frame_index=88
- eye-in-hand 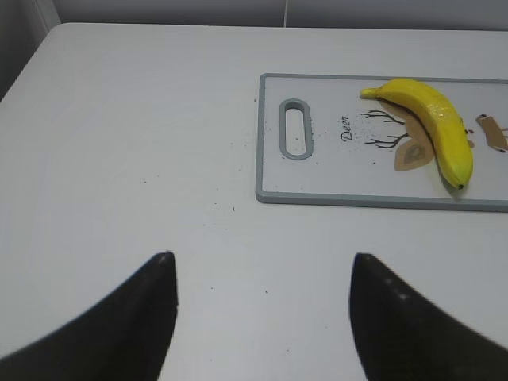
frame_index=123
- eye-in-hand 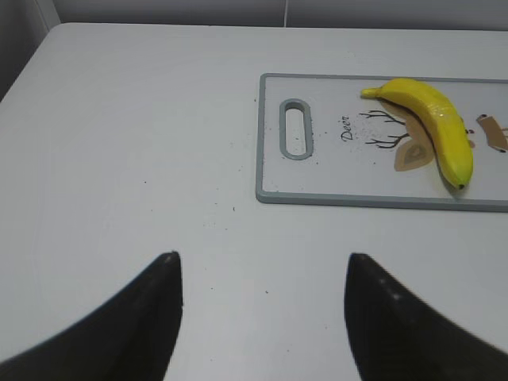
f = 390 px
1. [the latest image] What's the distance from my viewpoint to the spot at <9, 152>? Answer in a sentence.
The depth of the spot at <9, 152> is 46.8 centimetres.
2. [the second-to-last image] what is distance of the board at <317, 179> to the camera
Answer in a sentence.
The board at <317, 179> is at a depth of 44.0 centimetres.
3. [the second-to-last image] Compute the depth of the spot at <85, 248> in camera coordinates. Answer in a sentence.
The spot at <85, 248> is at a depth of 38.7 centimetres.
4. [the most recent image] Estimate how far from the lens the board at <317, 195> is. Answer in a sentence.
Judging by eye, the board at <317, 195> is 42.5 centimetres from the camera.
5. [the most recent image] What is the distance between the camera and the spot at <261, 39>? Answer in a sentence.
The camera is separated from the spot at <261, 39> by 63.4 centimetres.
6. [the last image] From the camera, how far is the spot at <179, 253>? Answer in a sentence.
The spot at <179, 253> sits 38.5 centimetres from the camera.
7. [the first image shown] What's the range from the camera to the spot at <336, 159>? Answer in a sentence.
Along the camera's viewing axis, the spot at <336, 159> is 45.9 centimetres out.
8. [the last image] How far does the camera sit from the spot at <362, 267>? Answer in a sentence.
Along the camera's viewing axis, the spot at <362, 267> is 10.6 centimetres out.
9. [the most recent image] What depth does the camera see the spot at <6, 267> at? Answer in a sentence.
Seen from the camera, the spot at <6, 267> lies at a depth of 37.3 centimetres.
